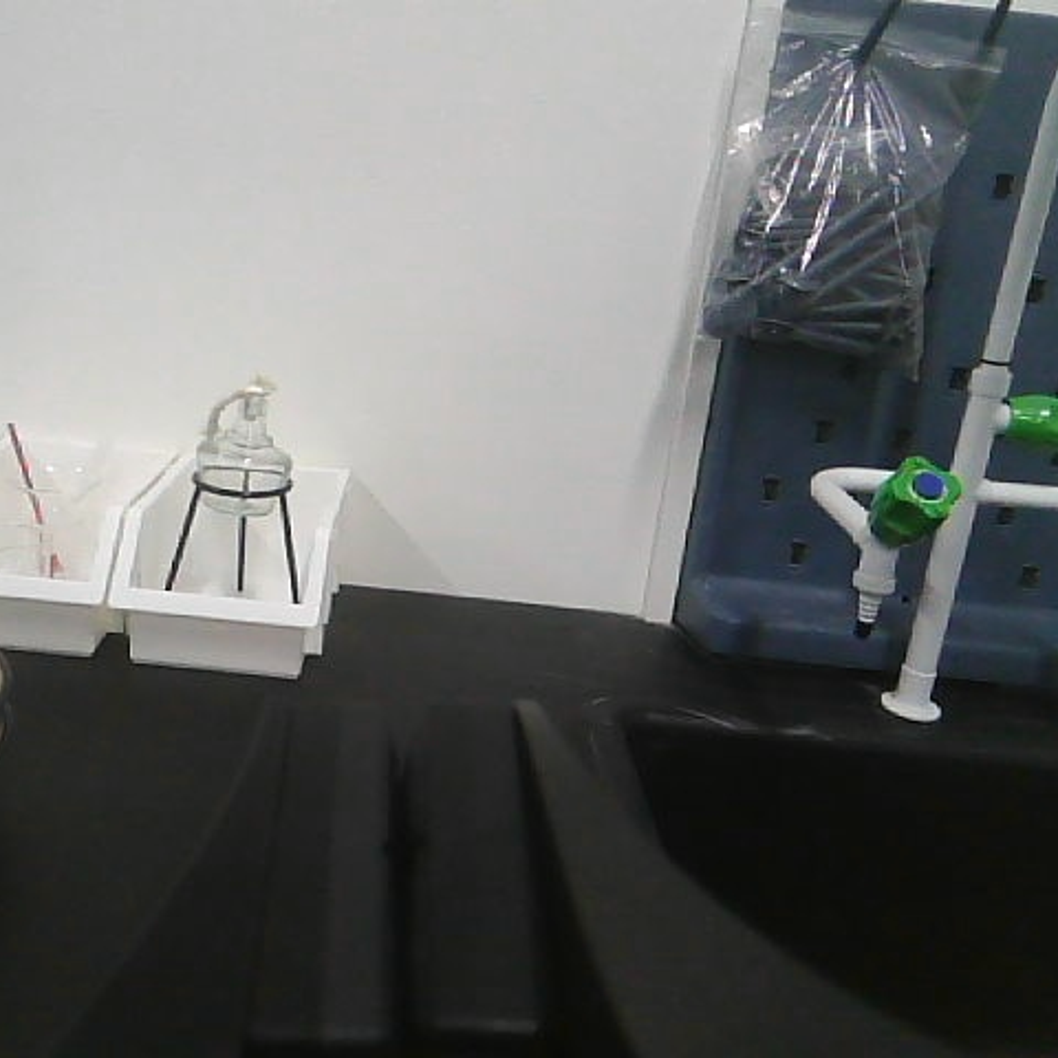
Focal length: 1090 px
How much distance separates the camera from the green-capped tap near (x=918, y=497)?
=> It's roughly 0.632 m from the lens.
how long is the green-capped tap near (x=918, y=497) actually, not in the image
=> Around 0.054 m, longest side.
